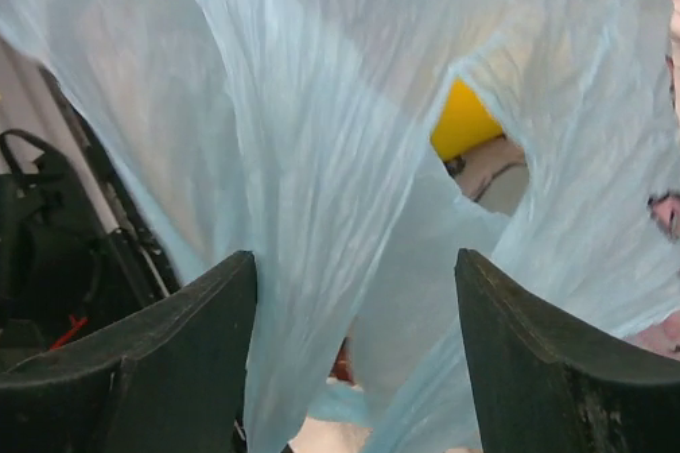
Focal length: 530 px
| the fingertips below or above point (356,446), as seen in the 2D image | above |
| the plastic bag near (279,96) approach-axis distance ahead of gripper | 4 centimeters |
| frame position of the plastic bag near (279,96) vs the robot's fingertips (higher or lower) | higher |
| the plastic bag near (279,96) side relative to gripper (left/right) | left |
